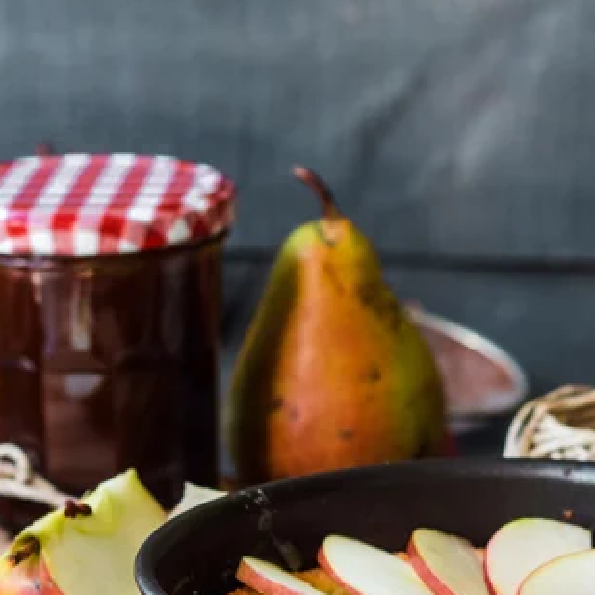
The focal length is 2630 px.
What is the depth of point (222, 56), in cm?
116.5
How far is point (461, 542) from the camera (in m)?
0.787
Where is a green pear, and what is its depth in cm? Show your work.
Position in the image: (332, 361)
Endpoints: (324, 183), (328, 468)
Span in the image = √((328 - 324)² + (468 - 183)²) = 285 px
Real span ≈ 9.9 cm
Depth = focal length · real span / span in the image = 2630 · 9.9 / 285 = 91.4 cm
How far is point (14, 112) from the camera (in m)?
1.194
